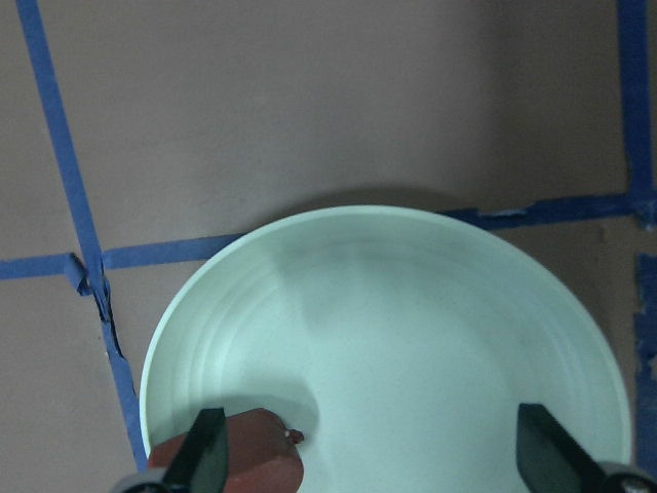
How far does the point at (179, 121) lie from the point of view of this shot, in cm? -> It's 20.3 centimeters away.
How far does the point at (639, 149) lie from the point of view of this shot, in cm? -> It's 17.9 centimeters away.
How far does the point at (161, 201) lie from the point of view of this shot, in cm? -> It's 21.2 centimeters away.
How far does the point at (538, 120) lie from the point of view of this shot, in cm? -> It's 18.2 centimeters away.
